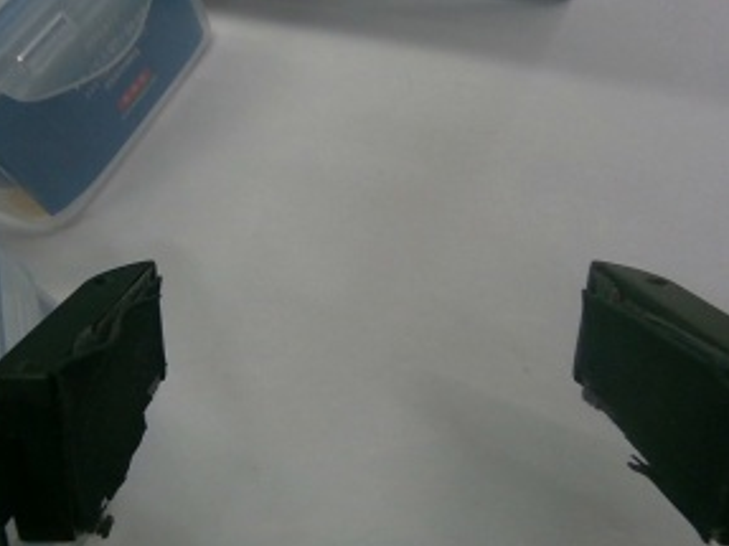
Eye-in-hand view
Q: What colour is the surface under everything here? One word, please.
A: White
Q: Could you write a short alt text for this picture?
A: Two dark gripper fingers with ragged edges reach over a mostly bare pale surface, with a clear plastic container in the corner.
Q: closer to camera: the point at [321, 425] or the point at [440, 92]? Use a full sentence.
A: Of the point at [321, 425] and the point at [440, 92], the shallower in depth is the point at [321, 425].
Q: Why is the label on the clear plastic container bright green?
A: The label on the clear container is actually blue, with a bit of red on it.
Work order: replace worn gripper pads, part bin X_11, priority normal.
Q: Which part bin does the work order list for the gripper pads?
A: Part bin X_11
